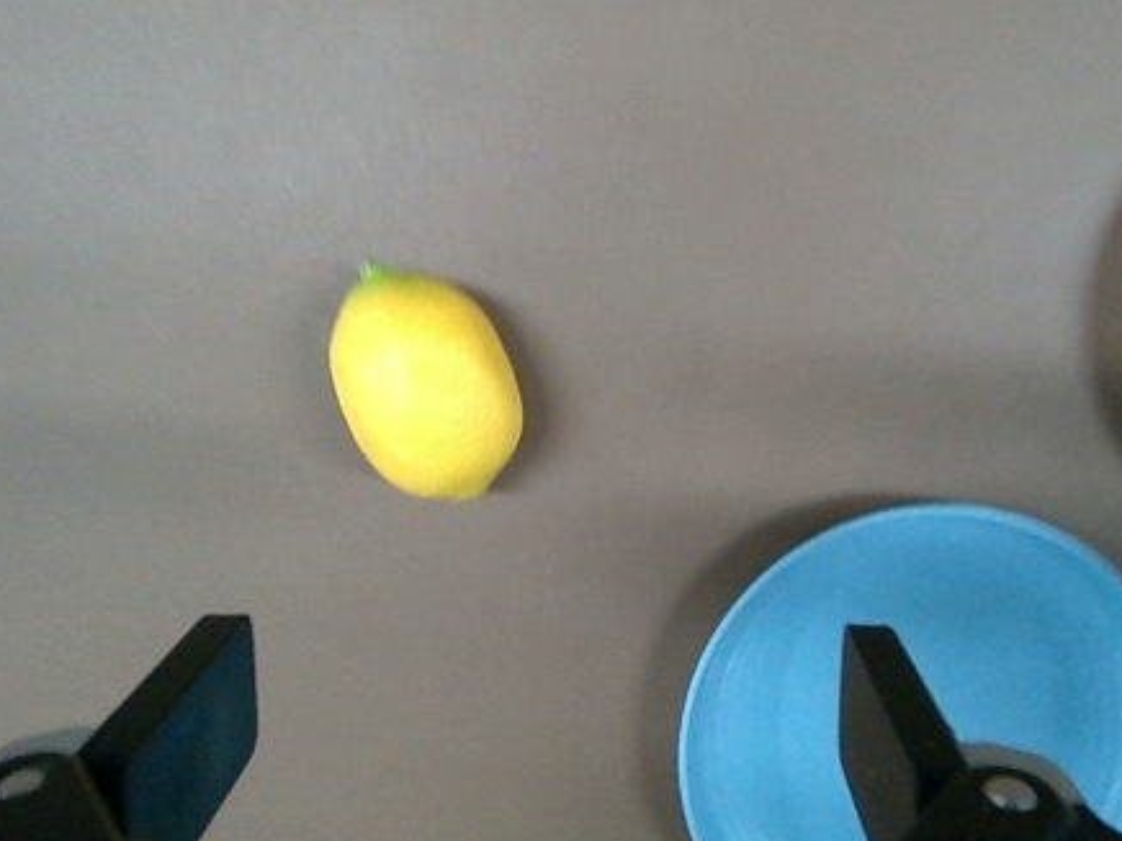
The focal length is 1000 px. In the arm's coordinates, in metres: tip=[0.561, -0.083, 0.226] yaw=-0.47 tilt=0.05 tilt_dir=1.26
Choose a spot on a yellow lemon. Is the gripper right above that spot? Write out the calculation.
Yellow lemon: pixel (425, 381)
Going straight down, the gripper lands at: (594, 430)
Offset right in the picture ≈ -0.055 m
Offset up in the picture ≈ 0.028 m
Picture right, in the arm's axes = (cos(yaw), sin(yaw)) = (cos(-0.47), sin(-0.47)) = (0.892, -0.453)
Picture up, in the arm's axes = (-sin(yaw), cos(yaw)) = (0.453, 0.892)
Move = offset right × picture right + offset up × picture up = -0.055 × (0.892, -0.453) + 0.028 × (0.453, 0.892) = (-0.036, 0.050) m
New position = tip + move = (0.561, -0.083) + (-0.036, 0.050) = (0.525, -0.033) m
Length of the move = √((-0.036)² + 0.050²) = 0.062 m
Lined up (within 0.02 m)? 0.062 ≥ 0.02, so no
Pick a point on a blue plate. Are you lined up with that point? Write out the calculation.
Blue plate: pixel (1043, 657)
Going straight down, the gripper lands at: (594, 430)
Offset right in the picture ≈ 0.180 m
Offset up in the picture ≈ -0.096 m
Picture right, in the arm's axes = (cos(yaw), sin(yaw)) = (cos(-0.47), sin(-0.47)) = (0.892, -0.453)
Picture up, in the arm's axes = (-sin(yaw), cos(yaw)) = (0.453, 0.892)
Move = offset right × picture right + offset up × picture up = 0.180 × (0.892, -0.453) + (-0.096) × (0.453, 0.892) = (0.117, -0.167) m
New position = tip + move = (0.561, -0.083) + (0.117, -0.167) = (0.678, -0.250) m
Length of the move = √(0.117² + (-0.167)²) = 0.204 m
Lined up (within 0.02 m)? 0.204 ≥ 0.02, so no
